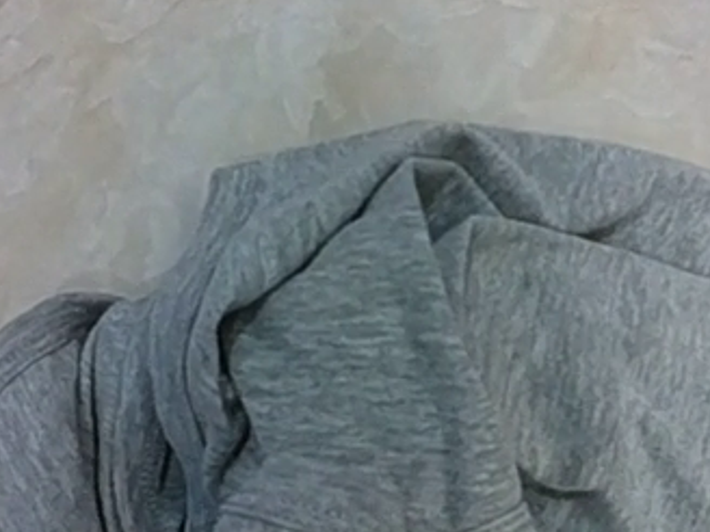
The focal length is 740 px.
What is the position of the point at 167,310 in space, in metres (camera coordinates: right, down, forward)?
(-0.048, 0.012, 0.186)

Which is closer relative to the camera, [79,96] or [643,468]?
[643,468]

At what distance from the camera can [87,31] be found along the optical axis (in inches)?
11.09

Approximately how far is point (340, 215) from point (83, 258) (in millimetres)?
115

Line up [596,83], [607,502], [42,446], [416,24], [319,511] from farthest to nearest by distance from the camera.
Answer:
[416,24] → [596,83] → [42,446] → [607,502] → [319,511]

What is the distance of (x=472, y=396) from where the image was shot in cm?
15.5

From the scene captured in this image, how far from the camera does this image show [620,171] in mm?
215

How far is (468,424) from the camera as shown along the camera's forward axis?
0.155 metres

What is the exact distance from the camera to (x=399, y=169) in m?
0.182

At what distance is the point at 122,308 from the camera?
20.9cm

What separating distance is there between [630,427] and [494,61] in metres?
0.132

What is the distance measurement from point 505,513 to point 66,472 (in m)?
0.118

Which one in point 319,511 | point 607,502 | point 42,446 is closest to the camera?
point 319,511

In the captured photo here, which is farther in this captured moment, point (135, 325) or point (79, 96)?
point (79, 96)

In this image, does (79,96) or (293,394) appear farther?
(79,96)

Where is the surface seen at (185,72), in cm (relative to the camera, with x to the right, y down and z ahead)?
(-6.4, -7.2, 26.4)

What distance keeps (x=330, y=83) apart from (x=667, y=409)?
0.154 m

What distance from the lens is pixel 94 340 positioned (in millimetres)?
209

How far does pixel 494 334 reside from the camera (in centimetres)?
17.7

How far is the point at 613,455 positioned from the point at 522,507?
27 millimetres

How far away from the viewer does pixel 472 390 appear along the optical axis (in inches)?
6.10

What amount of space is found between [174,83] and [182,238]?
6.3 centimetres

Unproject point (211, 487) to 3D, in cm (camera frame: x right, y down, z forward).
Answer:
(-3.7, 5.7, 18.2)
